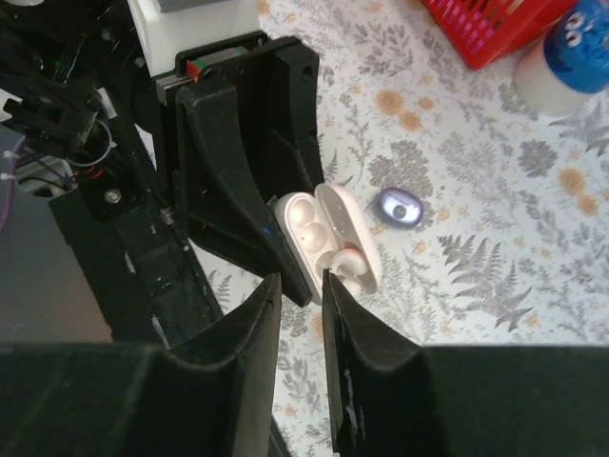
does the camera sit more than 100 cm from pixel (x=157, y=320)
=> no
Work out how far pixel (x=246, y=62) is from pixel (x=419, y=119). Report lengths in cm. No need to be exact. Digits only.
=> 43
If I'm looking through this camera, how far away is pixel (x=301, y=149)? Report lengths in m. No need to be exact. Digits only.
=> 0.19
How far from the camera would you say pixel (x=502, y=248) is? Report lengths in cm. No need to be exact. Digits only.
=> 51
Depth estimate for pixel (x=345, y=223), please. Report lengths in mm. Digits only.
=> 190
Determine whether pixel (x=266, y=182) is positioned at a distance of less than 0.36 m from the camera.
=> yes
